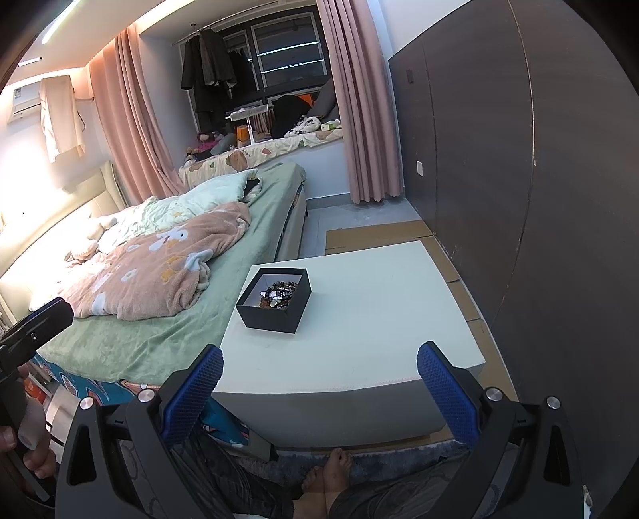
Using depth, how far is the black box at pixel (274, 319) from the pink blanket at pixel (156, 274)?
39.3 cm
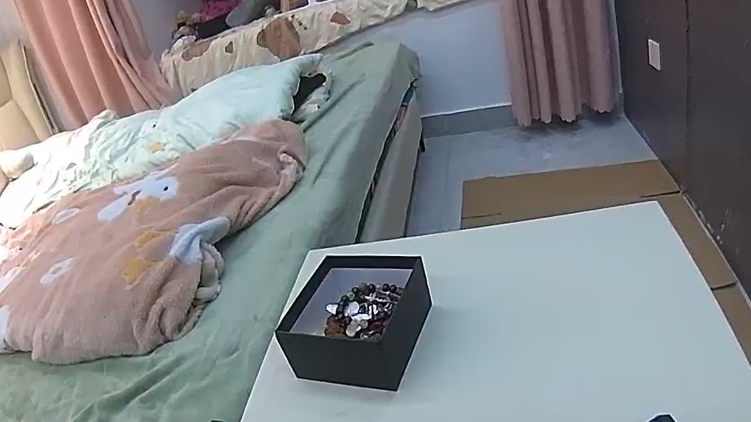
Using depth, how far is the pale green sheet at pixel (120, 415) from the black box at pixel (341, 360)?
28.2 cm
